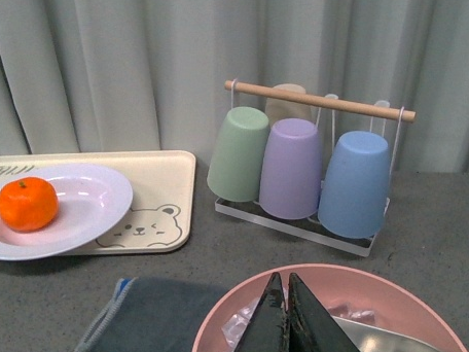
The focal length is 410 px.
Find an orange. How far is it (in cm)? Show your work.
Position in the image: (28, 204)
Edge pixels: (21, 179), (33, 229)
Size in pixels = √((33 − 21)² + (229 − 179)²) = 51 px
Physical size ≈ 7.0 cm
Distance from the camera = focal length × physical size ÷ size in pixels = 410 × 7.0 ÷ 51 = 56.3 cm
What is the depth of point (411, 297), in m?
0.331
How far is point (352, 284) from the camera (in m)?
0.363
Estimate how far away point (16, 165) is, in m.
0.723
